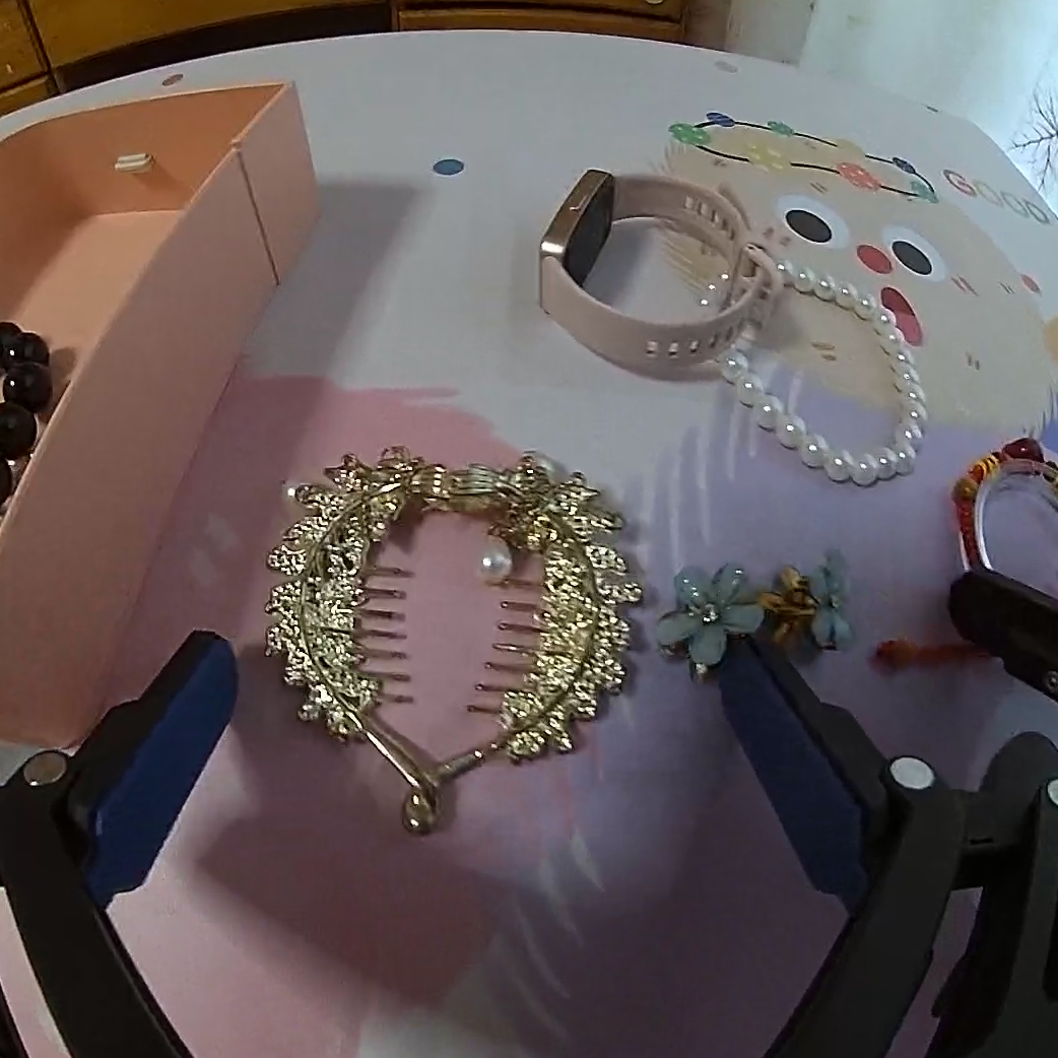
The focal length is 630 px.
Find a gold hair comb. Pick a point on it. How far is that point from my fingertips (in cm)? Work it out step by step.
Where the fingertips would meet: pixel (471, 631), depth ≈ 13.1 cm
Gold hair comb: pixel (545, 515), depth ≈ 12.6 cm
Ahead = object depth − fingertip depth = 12.6 − 13.1 = -0.5 cm
Right of the fingertips ≈ 1.5 cm
Down from the fingertips ≈ -2.5 cm
Total distance = √(ahead² + right² + down²) = √((-0.5)² + 1.5² + (-2.5)²) = 3.0 cm
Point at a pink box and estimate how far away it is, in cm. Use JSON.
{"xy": [145, 276], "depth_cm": 10.9}
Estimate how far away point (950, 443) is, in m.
0.14
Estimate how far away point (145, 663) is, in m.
0.12
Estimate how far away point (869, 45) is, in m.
0.28
